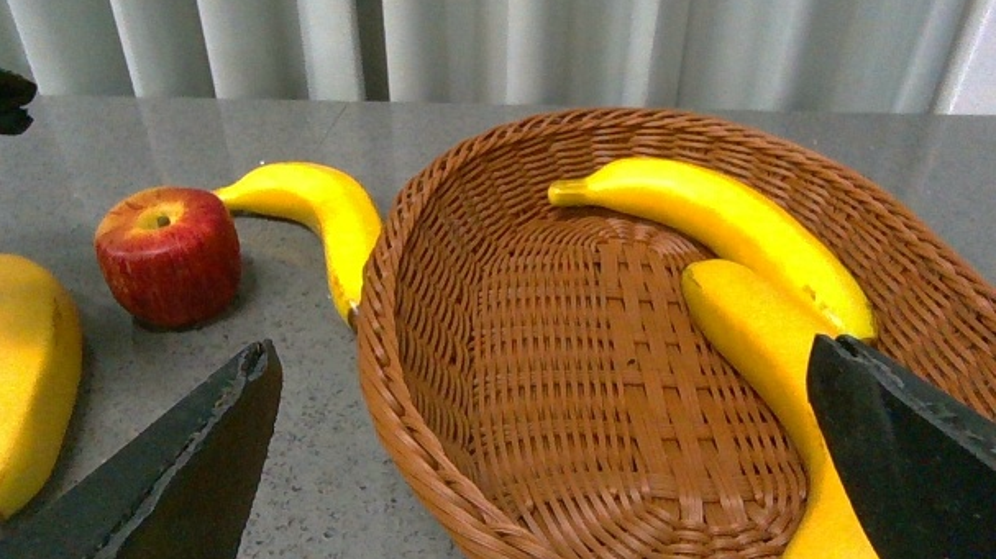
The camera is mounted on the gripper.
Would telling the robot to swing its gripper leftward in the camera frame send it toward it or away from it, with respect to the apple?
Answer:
Toward it
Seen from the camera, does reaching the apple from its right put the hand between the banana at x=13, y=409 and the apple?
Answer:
No
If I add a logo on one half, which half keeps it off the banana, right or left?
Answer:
Right
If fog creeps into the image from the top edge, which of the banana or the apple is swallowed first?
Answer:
The apple
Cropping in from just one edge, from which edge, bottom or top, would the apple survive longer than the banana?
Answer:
Bottom
